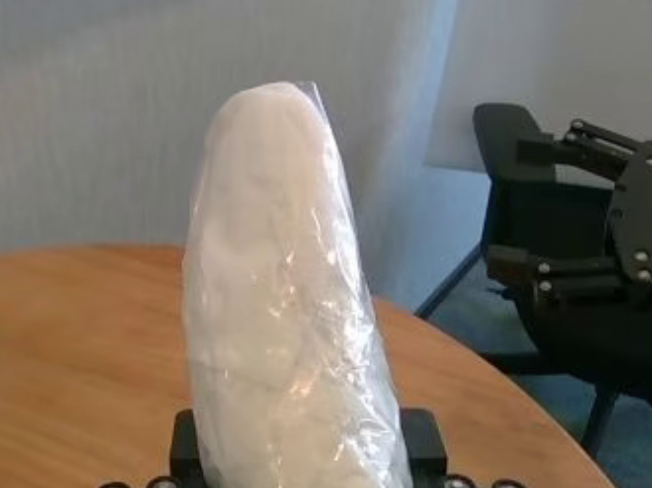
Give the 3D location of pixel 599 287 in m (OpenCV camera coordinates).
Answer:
(0.121, 0.019, 0.359)

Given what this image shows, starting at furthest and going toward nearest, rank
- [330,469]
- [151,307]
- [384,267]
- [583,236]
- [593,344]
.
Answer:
[384,267] → [583,236] → [593,344] → [151,307] → [330,469]

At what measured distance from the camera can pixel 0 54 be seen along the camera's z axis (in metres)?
0.55

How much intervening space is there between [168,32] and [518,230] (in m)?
0.66

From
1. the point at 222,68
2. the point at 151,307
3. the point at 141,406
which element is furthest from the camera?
the point at 222,68

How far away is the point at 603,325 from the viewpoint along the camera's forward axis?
101.6 cm

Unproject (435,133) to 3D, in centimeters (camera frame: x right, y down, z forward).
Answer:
(17.3, -17.8, 125.7)

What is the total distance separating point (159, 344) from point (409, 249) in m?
1.03

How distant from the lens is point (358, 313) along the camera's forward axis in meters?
0.16

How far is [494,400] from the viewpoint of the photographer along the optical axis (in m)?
0.47

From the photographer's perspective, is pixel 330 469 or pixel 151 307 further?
pixel 151 307

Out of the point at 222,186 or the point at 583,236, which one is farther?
the point at 583,236

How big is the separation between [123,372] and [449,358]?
20.4 cm

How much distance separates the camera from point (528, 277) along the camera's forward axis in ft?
1.23

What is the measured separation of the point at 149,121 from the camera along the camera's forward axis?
2.369 ft

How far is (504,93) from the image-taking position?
3.938ft

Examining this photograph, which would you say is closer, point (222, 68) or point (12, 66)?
point (12, 66)

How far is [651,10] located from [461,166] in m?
0.35

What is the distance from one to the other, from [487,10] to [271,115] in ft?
3.46

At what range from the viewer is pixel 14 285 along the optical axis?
0.53 metres

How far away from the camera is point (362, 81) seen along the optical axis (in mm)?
1070

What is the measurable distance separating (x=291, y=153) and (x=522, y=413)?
0.34 meters

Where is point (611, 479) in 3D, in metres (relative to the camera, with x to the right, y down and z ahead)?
(0.501, 0.414, 1.427)
